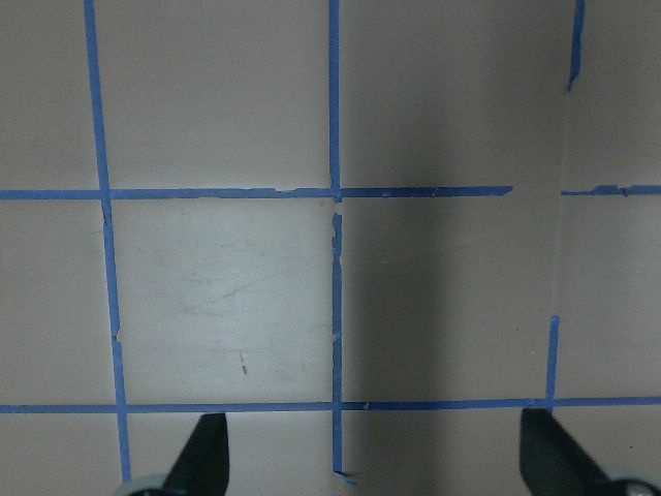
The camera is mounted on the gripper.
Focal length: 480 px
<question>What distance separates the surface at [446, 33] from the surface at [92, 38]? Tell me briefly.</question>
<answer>Just about 352 millimetres.</answer>
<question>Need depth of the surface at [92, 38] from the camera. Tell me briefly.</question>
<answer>474 millimetres from the camera.</answer>
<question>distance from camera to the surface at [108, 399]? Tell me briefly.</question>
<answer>534 millimetres.</answer>
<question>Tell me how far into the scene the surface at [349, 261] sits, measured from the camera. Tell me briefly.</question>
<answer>Somewhere near 514 millimetres.</answer>
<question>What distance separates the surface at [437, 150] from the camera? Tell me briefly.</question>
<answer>About 497 millimetres from the camera.</answer>
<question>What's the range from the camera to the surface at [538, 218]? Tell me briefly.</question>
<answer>Approximately 510 millimetres.</answer>
